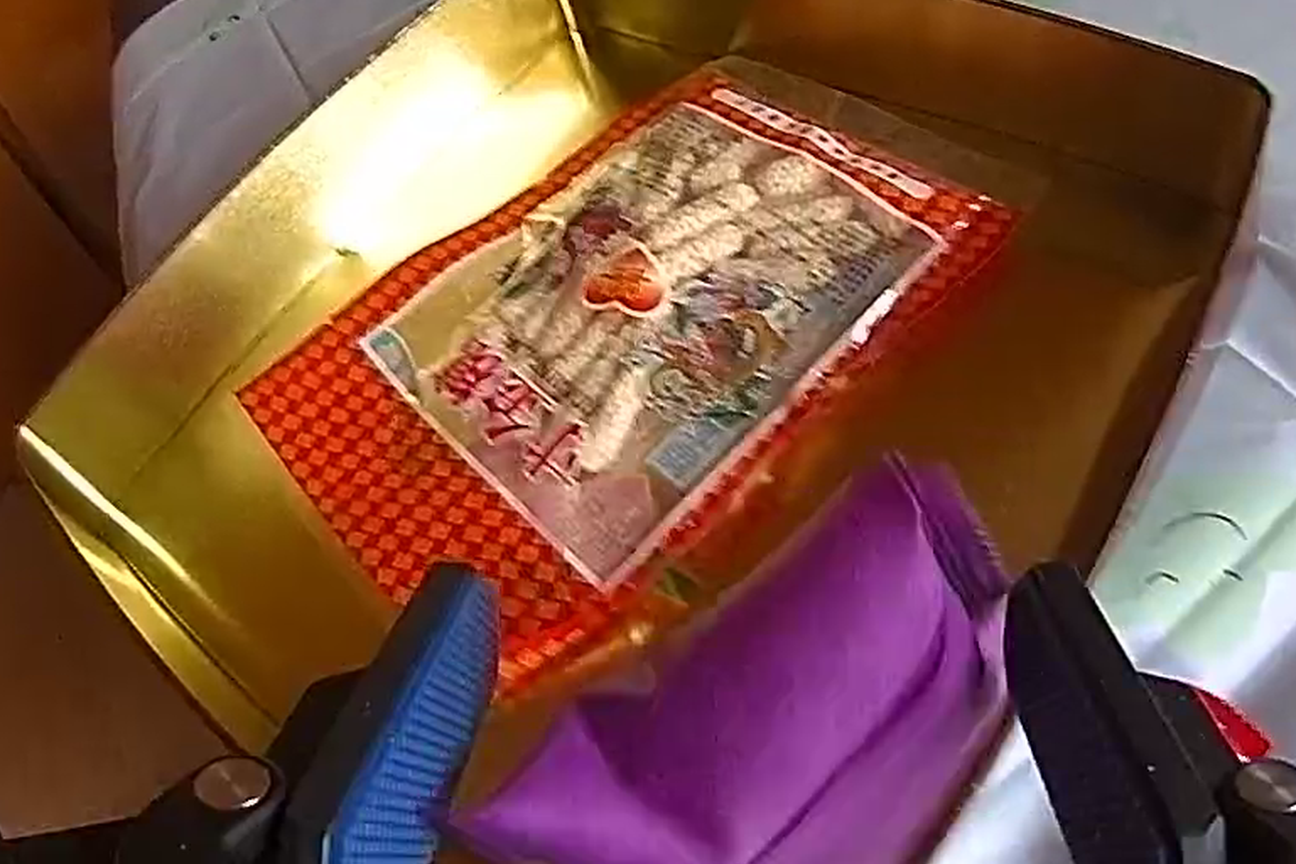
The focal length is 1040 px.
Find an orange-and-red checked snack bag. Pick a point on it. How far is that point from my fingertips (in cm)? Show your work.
Where the fingertips would meet: pixel (755, 587), depth: about 12.9 cm
Orange-and-red checked snack bag: pixel (540, 405), depth: about 27.7 cm
Forward = object depth - fingertip depth = 27.7 - 12.9 = 14.8 cm
Right of the fingertips: about -5.7 cm
Down from the fingertips: about -0.8 cm
Total distance = sqrt(forward^2 + right^2 + down^2) = sqrt(14.8^2 + (-5.7)^2 + (-0.8)^2) = 15.9 cm
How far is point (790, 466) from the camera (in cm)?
26.0
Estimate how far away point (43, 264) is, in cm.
87.0
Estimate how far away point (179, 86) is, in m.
0.458
